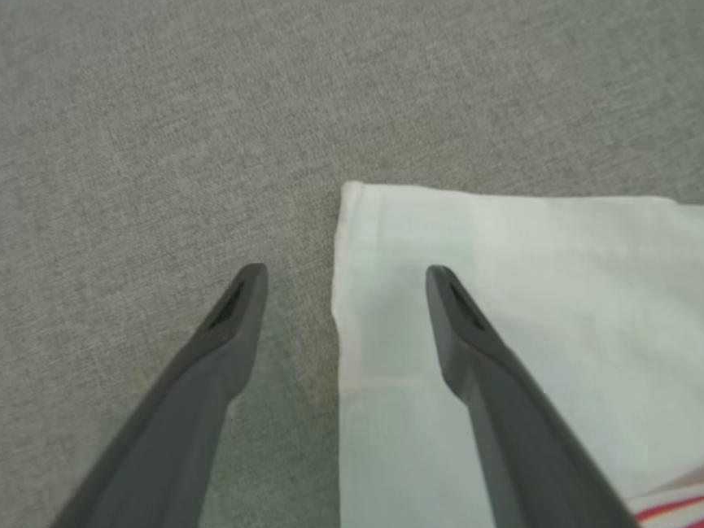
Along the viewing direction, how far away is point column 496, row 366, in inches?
3.0in
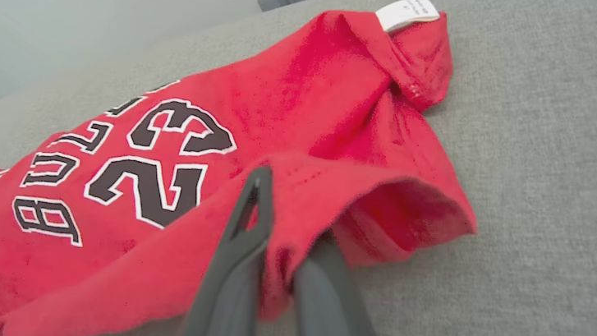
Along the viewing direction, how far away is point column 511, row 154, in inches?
7.9in
